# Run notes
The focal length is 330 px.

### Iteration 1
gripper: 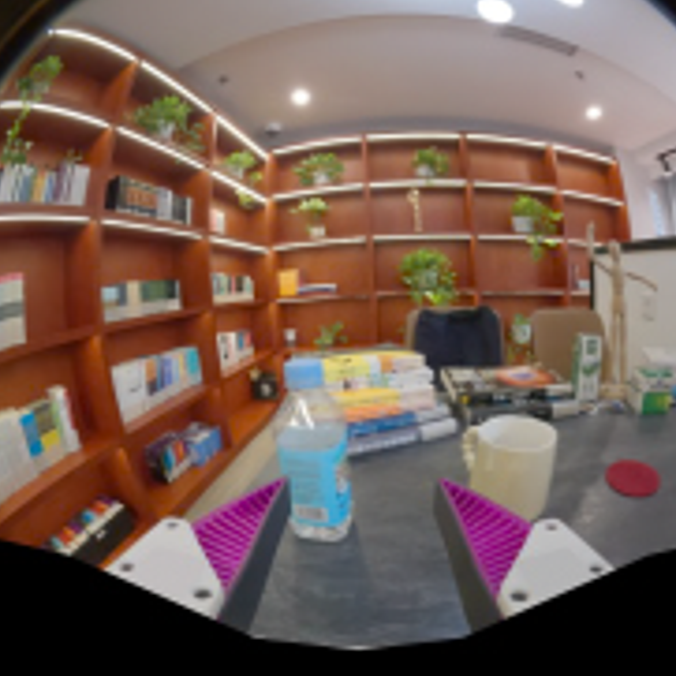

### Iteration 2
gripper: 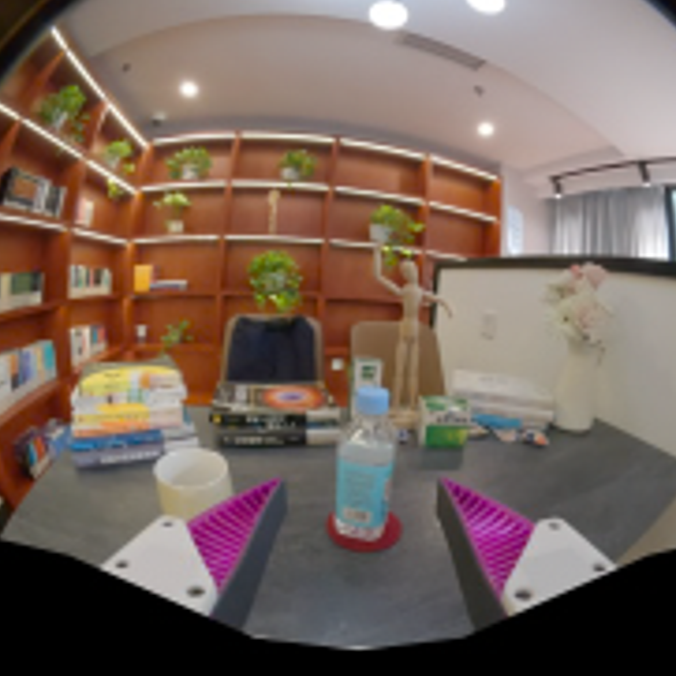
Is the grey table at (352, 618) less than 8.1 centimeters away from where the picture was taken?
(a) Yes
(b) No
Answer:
(b)
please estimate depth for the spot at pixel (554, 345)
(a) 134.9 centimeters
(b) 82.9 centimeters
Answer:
(b)
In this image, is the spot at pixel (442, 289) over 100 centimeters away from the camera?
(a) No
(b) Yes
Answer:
(b)
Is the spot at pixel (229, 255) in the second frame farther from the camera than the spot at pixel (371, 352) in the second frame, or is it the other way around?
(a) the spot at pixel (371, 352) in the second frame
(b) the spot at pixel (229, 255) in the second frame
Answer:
(b)
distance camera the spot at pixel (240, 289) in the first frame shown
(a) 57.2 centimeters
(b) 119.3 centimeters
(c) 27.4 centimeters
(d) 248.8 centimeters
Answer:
(d)
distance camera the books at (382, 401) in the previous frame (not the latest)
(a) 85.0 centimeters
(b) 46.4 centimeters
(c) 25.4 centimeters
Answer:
(b)
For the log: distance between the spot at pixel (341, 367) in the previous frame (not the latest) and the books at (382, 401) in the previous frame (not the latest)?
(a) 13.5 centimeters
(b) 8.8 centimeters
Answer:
(b)
